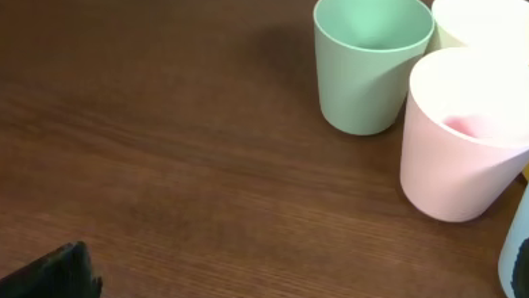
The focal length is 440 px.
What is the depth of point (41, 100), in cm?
32.8
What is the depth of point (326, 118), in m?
0.32
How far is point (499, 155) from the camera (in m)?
0.21
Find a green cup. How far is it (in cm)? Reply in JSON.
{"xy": [372, 20], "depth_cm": 31.2}
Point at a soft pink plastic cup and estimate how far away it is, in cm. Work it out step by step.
Location: (485, 113)
Opposite edges: (403, 190), (516, 64)
Size in pixels = √((516 − 403)² + (190 − 64)²) = 169 px
Actual size ≈ 9.8 cm
Distance from the camera = focal length × actual size / size in pixels = 440 × 9.8 / 169 = 25.5 cm
